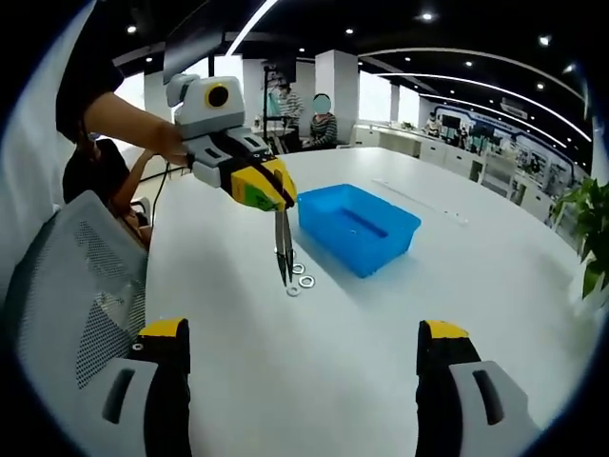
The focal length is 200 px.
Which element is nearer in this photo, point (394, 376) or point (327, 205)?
point (394, 376)

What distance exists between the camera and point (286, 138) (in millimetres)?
2328

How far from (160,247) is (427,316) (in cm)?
40.6

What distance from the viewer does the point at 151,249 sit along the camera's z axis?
274 mm

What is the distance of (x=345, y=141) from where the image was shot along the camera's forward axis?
7.473 ft

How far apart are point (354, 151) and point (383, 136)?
2332mm

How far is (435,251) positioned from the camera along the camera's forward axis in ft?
0.900

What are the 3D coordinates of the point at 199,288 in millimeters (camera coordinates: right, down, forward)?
(-130, 69, 215)

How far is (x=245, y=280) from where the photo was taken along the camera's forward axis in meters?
0.233

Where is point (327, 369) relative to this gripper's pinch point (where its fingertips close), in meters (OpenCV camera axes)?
(0.015, 0.056, 0.017)

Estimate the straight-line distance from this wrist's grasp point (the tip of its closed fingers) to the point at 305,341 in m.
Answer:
0.058

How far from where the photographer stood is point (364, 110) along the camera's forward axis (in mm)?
4397

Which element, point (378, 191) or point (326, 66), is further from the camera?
point (326, 66)

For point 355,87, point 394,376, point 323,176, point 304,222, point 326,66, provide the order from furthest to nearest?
point 355,87 > point 326,66 > point 323,176 > point 304,222 > point 394,376

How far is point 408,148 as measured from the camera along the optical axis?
2.952m

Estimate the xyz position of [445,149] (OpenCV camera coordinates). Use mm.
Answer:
(1733, -1023, 1888)

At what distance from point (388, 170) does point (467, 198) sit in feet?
0.991

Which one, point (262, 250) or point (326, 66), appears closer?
point (262, 250)

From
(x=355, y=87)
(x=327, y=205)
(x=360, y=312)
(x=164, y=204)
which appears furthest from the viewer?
(x=355, y=87)

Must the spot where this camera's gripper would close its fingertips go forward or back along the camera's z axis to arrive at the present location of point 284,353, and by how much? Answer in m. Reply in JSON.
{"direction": "forward", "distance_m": 0.030}

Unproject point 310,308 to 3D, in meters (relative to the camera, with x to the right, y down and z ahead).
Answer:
(0.005, 0.080, 0.200)

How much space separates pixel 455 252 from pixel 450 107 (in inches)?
283.14

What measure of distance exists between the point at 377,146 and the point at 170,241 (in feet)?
10.529

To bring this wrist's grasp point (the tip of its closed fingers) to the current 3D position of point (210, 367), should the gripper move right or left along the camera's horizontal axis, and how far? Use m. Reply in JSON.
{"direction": "left", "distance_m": 0.090}

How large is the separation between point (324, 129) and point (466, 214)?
1.988m

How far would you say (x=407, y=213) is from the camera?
0.269 m

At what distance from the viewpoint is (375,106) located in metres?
4.479
